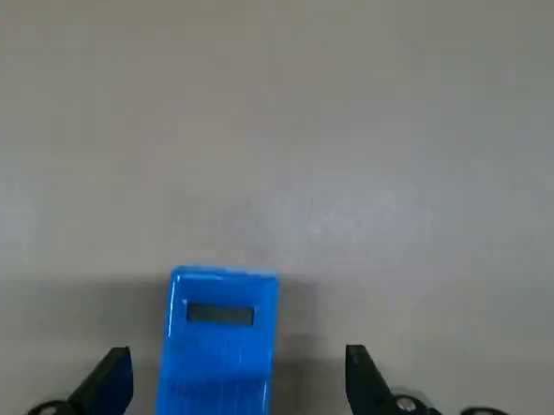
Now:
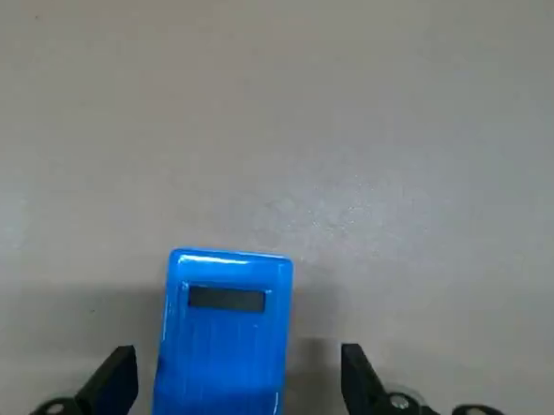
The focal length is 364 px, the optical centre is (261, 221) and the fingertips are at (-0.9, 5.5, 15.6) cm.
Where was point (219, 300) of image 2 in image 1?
[213, 314]
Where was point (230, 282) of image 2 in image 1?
[222, 300]
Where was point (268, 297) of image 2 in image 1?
[256, 312]
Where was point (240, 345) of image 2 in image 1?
[231, 352]
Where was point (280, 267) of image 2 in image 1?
[267, 285]
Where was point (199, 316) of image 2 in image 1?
[195, 328]
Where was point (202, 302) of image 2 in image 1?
[198, 316]
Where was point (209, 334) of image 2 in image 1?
[204, 343]
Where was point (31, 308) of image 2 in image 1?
[38, 302]
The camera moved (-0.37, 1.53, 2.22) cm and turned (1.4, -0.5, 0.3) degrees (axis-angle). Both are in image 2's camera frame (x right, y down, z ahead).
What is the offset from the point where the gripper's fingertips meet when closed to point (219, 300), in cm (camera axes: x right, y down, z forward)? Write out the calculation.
In image 1: (213, 314)
Lens distortion: small
With the camera's turn undone = (213, 314) rotated by (-1.4, 0.5, -0.3) degrees = (216, 324)
Disparity in y = 324 - 300 = 24 px
Pixels from centre = 324 - 221 = 103 px
Depth = (focal length * move down - pixels from centre * move ahead) / disparity = (364 * 1.53 - 103 * 2.22) / 24 = (556.92 - 228.66) / 24 = 328.26 / 24 = 13.7 cm
Right of the camera = (x - centre x) * depth / focal length = (219 - 261) * 13.7 / 364 = -1.6 cm
Down from the camera = (y - centre y) * depth / focal length = (300 - 221) * 13.7 / 364 = 3.0 cm
Offset = (right, down, depth) - fingertips = (-1.6, 3.0, 13.7) - (-0.9, 5.5, 15.6) = (-0.7, -2.5, -1.9) cm
Is that point where the fingertips would close? no
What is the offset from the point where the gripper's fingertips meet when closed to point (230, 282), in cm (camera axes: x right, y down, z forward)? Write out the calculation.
In image 1: (222, 300)
Lens distortion: small
With the camera's turn undone = (222, 300) rotated by (-1.4, 0.5, -0.3) degrees = (225, 309)
Disparity in y = 309 - 282 = 27 px
Pixels from centre = 309 - 221 = 88 px
Depth = (focal length * move down - pixels from centre * move ahead) / disparity = (364 * 1.53 - 88 * 2.22) / 27 = (556.92 - 195.36) / 27 = 361.56 / 27 = 13.4 cm
Right of the camera = (x - centre x) * depth / focal length = (230 - 261) * 13.4 / 364 = -1.1 cm
Down from the camera = (y - centre y) * depth / focal length = (282 - 221) * 13.4 / 364 = 2.2 cm
Offset = (right, down, depth) - fingertips = (-1.1, 2.2, 13.4) - (-0.9, 5.5, 15.6) = (-0.2, -3.3, -2.2) cm
Is that point where the fingertips would close? no
